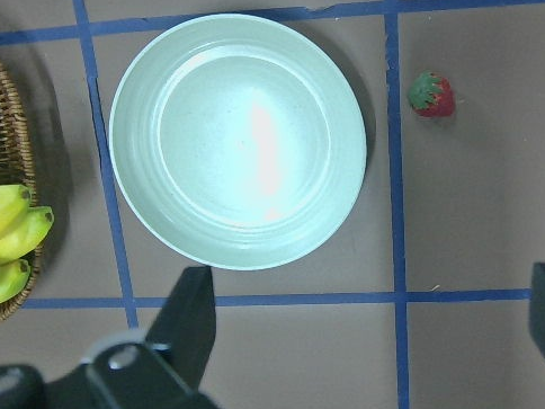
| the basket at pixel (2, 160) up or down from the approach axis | down |
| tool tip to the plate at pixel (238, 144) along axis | 25.8 centimeters |
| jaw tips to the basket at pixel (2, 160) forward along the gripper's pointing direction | 26.6 centimeters |
